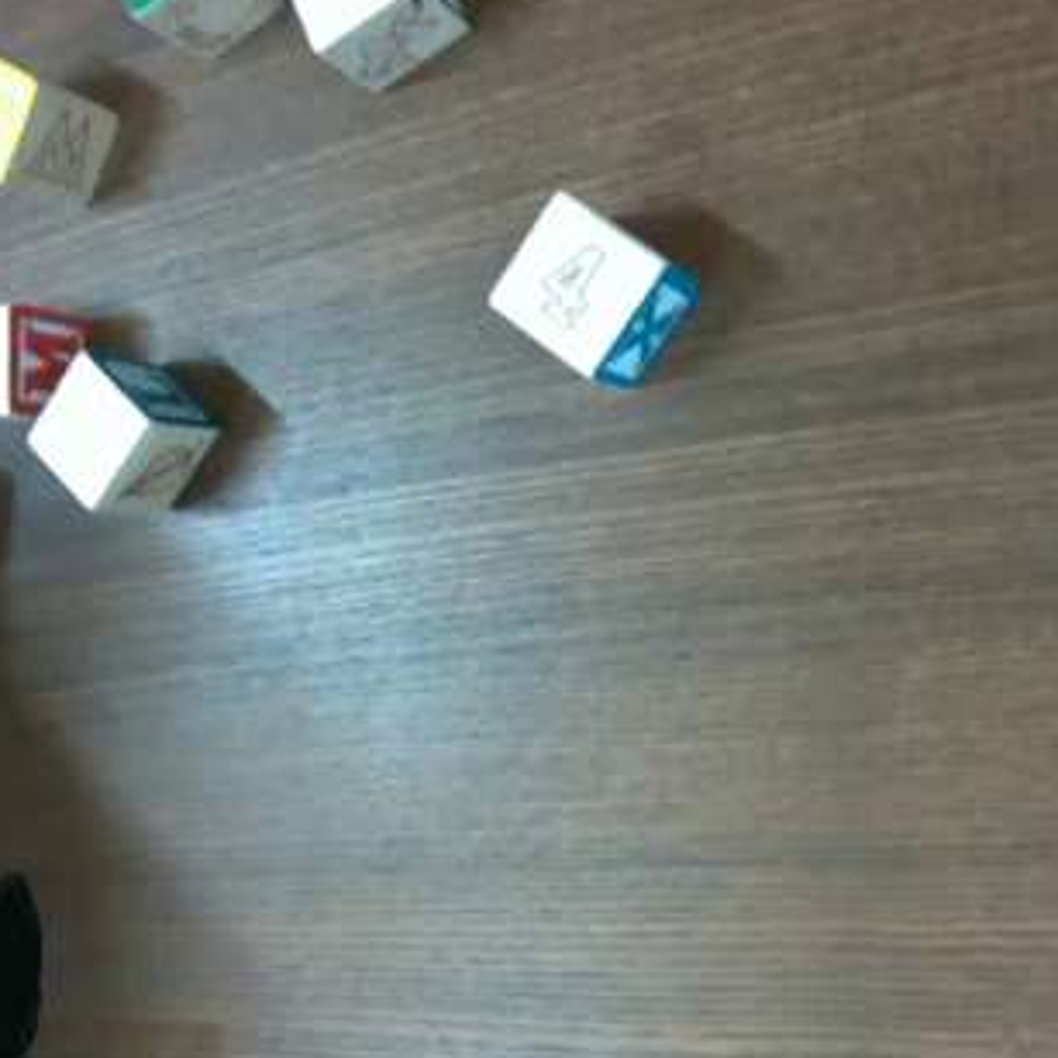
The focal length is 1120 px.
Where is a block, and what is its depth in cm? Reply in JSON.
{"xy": [594, 294], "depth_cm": 24.0}
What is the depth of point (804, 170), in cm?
25.4
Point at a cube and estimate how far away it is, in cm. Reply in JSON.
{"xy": [125, 432], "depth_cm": 28.4}
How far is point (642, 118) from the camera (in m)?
0.267
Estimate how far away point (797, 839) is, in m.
0.258
